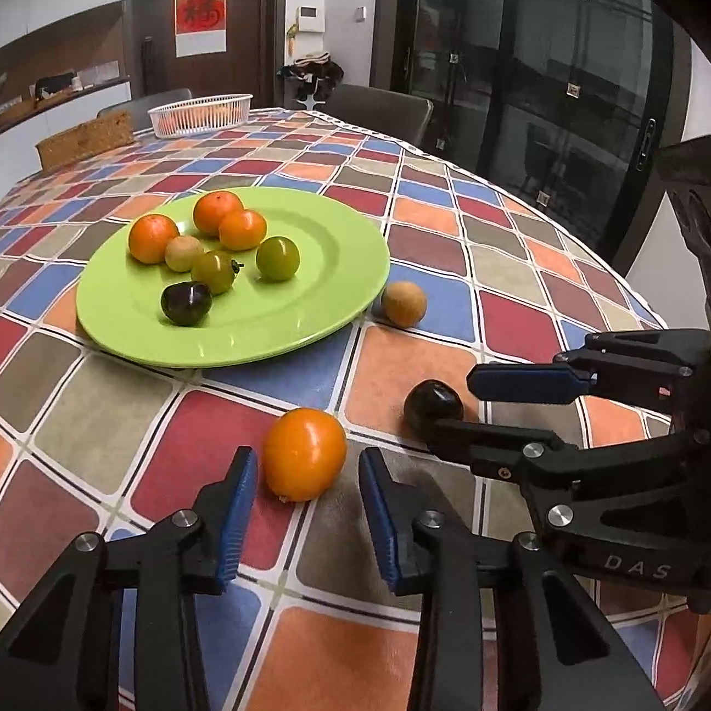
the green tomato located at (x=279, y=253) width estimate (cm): 2.6
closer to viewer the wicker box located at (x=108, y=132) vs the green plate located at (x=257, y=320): green plate
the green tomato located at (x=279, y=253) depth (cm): 19.2
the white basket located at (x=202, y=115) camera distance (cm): 56.2
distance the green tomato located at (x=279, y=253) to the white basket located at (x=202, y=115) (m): 0.654
